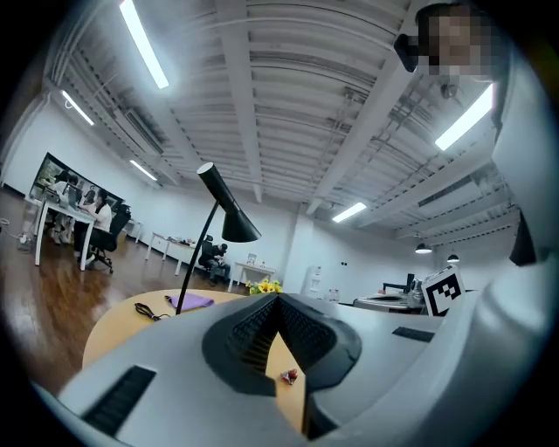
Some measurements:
the surface at (164, 244) further than 2 metres from cam
(A) Yes (B) No
-> A
Estimate how far from the lens the surface at (303, 230) is.
(A) 12.1 metres (B) 3.9 metres (C) 6.9 metres (D) 2.2 metres
-> B
The surface at (261, 141) closer than 1 metre to the lens?
(A) Yes (B) No
-> B
What's the distance between the surface at (185, 278) and the surface at (370, 186)?
(A) 0.8 metres (B) 1.3 metres (C) 2.0 metres (D) 3.3 metres
-> D
So which is further, the surface at (377, 150) or the surface at (338, 212)?
(A) the surface at (377, 150) (B) the surface at (338, 212)
-> B
Who is nearer to the camera, the surface at (370, 186) or the surface at (185, 278)?
(A) the surface at (185, 278) (B) the surface at (370, 186)
-> A
Report the point-to-point distance between the surface at (338, 212) and the surface at (164, 244).
(A) 6.0 metres (B) 3.7 metres
-> A
